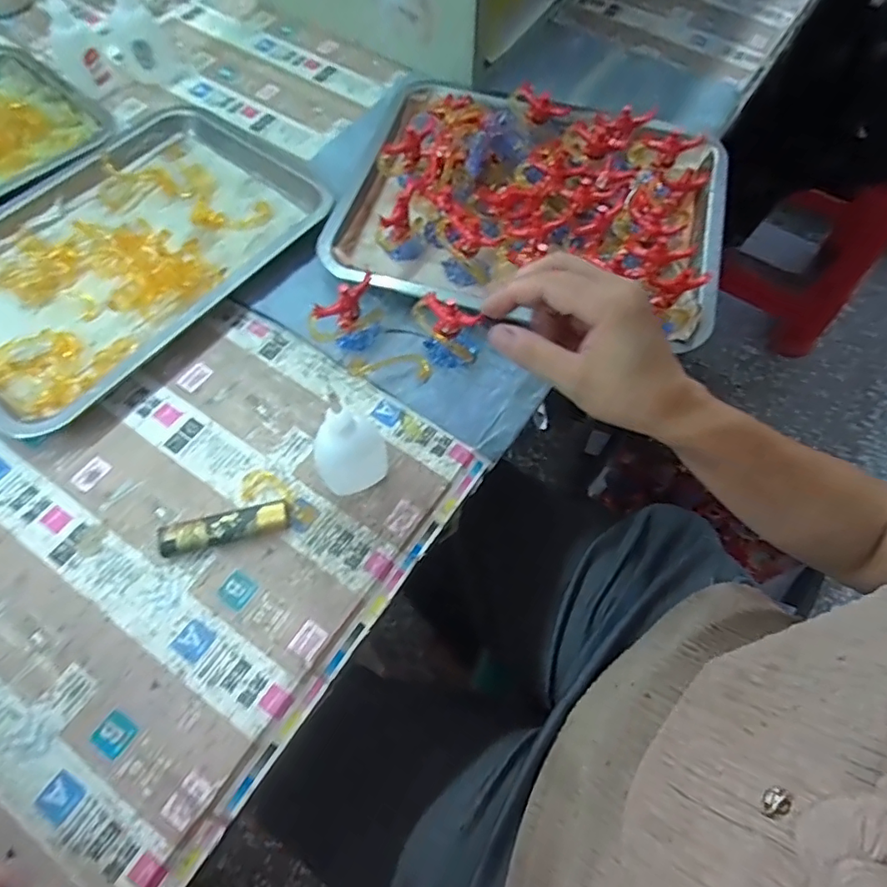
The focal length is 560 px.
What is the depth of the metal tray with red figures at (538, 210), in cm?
46.3
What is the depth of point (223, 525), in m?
0.349
